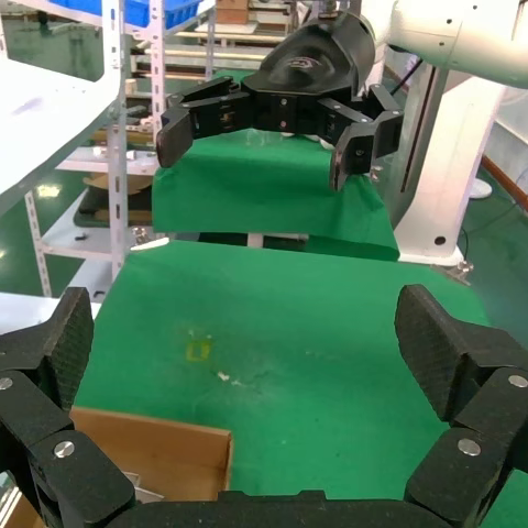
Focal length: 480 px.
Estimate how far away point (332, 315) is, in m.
0.738
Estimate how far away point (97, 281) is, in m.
1.986
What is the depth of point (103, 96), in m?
0.657
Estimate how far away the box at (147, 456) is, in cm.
48.0
